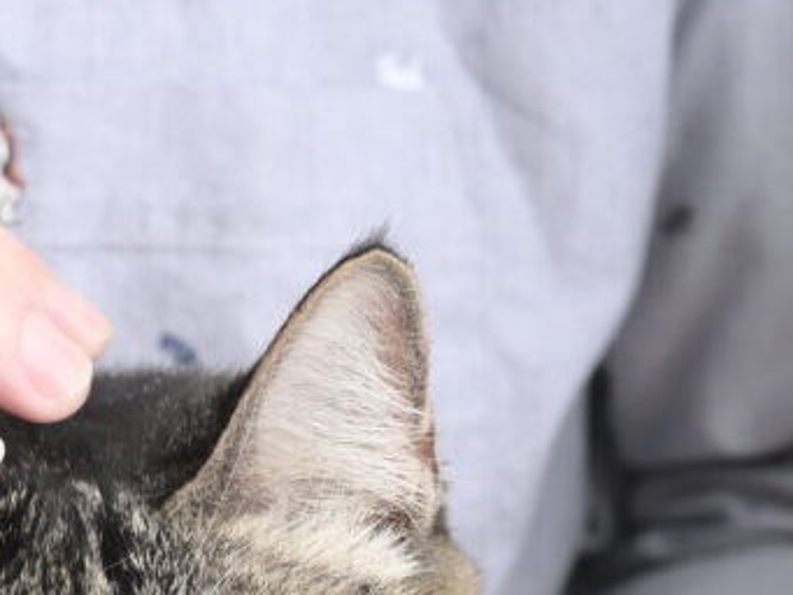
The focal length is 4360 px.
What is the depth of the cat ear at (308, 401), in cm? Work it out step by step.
Endpoints: (373, 241), (373, 580)
Real size ≈ 4.8 cm
Apparent size = 580 - 241 = 339 px
Distance = focal length * real size / apparent size = 4360 * 4.8 / 339 = 61.7 cm
